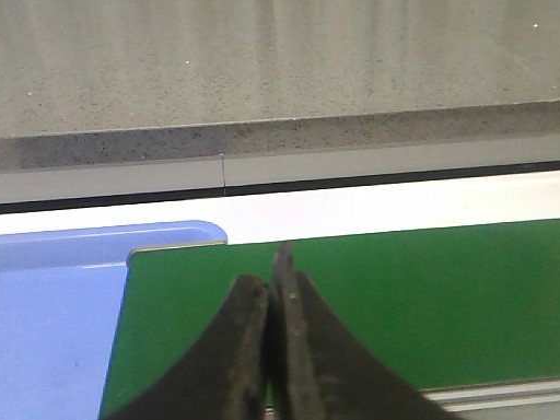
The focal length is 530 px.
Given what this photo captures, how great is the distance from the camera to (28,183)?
1.929ft

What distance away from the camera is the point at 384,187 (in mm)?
623

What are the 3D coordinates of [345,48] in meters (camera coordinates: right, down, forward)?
(0.092, -0.228, 0.752)

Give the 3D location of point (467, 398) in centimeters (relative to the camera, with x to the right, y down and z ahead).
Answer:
(11.3, 11.3, 33.3)

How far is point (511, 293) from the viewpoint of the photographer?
385 mm

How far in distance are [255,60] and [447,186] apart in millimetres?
304

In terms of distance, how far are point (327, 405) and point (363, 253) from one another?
0.363 m

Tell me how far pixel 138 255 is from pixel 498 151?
1.410 feet

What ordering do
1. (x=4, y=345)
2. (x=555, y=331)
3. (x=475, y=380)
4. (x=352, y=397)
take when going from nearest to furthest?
1. (x=352, y=397)
2. (x=475, y=380)
3. (x=555, y=331)
4. (x=4, y=345)

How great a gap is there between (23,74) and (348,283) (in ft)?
1.742

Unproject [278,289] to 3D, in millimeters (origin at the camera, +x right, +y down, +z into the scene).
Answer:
(0, 16, 110)

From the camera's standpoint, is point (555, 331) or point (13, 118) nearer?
point (555, 331)

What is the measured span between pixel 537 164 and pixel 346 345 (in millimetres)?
638

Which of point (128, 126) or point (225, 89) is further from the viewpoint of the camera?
point (225, 89)

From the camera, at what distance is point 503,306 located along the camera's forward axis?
1.235ft

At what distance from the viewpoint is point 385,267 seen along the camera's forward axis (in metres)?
0.414

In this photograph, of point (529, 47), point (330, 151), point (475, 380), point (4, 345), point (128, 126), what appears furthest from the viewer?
point (529, 47)

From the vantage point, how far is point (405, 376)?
334mm

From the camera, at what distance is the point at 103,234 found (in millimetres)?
513

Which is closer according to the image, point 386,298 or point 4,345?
point 386,298

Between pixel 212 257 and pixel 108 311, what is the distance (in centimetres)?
11.7

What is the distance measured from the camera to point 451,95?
0.604m

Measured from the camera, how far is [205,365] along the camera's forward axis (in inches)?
3.15
